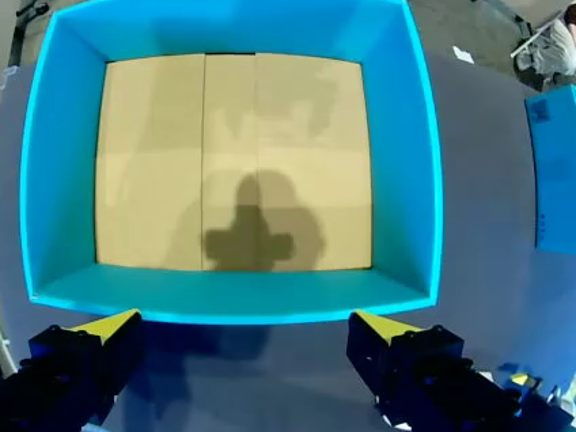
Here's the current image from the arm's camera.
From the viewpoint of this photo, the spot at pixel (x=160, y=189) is 32 centimeters away.
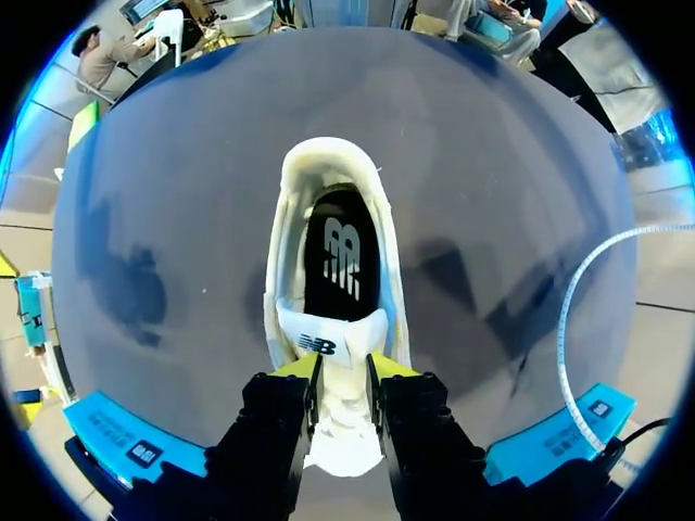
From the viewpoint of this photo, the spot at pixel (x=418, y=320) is 21 centimeters away.
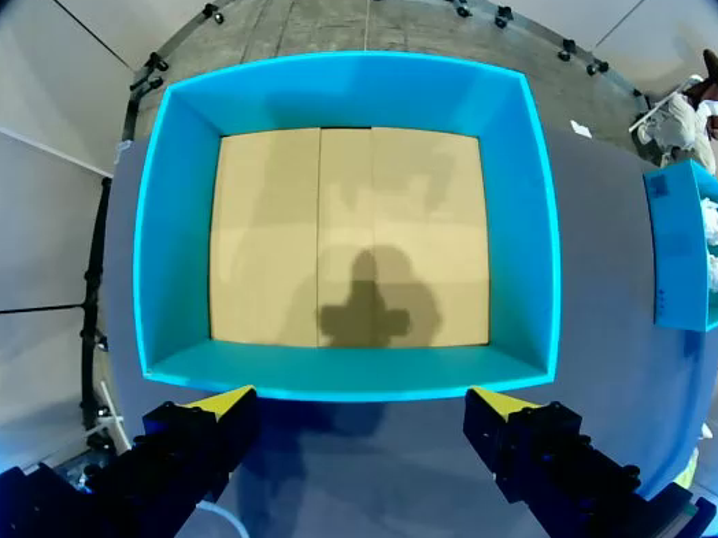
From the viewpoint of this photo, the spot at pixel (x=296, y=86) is 26 centimeters away.
